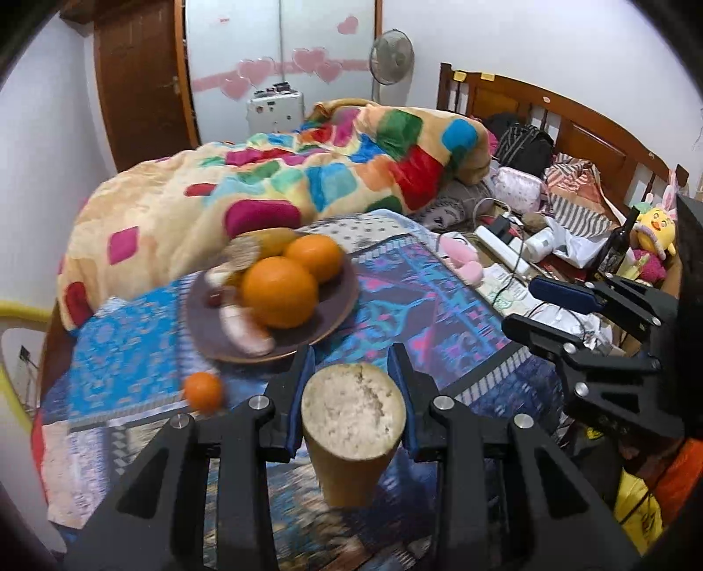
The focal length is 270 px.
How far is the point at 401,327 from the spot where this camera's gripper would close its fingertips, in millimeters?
137

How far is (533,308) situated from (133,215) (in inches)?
37.81

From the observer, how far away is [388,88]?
5.407 feet

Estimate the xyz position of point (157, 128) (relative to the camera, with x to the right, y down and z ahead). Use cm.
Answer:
(-175.0, -139.0, 164.1)

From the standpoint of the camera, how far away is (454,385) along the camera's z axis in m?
0.210

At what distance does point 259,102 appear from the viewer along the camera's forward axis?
1.327 m

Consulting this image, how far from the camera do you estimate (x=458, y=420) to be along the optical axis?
0.221 feet

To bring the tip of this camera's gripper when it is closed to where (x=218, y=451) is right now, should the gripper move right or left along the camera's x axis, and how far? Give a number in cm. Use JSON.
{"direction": "left", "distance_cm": 3.8}

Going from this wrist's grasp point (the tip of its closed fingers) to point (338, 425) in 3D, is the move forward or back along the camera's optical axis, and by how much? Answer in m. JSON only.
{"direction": "back", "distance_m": 0.058}

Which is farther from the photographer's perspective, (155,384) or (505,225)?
(505,225)

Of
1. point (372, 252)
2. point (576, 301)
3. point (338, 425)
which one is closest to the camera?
point (338, 425)

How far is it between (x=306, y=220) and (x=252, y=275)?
343 millimetres

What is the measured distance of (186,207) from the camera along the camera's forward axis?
49.8 cm

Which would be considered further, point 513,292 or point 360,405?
point 513,292

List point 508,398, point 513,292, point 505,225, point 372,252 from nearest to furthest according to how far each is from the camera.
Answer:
point 508,398 < point 372,252 < point 513,292 < point 505,225

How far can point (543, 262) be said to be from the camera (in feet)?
2.081

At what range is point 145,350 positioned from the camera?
0.765 feet

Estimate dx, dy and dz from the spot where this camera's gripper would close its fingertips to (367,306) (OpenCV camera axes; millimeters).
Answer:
(16, -10, 148)

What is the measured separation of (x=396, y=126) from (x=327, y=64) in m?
1.557

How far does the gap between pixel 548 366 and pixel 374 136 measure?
2.443 ft

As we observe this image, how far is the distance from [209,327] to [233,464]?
23.3cm

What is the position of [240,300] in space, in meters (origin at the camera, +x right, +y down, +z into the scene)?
(-0.109, 0.017, 0.247)

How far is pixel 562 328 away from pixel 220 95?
220.7 centimetres

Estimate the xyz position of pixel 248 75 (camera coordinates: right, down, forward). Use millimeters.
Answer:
(-738, -1480, 1400)

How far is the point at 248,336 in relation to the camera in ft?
0.714

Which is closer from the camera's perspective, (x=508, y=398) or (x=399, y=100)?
(x=508, y=398)

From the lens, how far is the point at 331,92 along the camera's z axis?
1.728 metres
